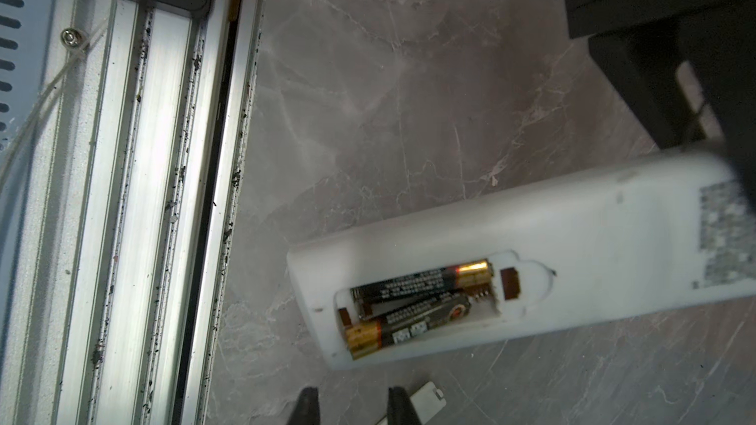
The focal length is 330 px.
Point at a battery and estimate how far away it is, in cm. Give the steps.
Position in the image: (471, 274)
Edge pixels: (352, 297), (492, 270)
Size in pixels = sqrt((492 - 352)^2 + (297 - 270)^2) = 143 px
True size: about 4.6 cm
Depth = focal length * true size / size in pixels = 330 * 4.6 / 143 = 10.6 cm
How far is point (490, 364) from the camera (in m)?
0.284
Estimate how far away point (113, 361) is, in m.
0.207
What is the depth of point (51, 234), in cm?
19.4
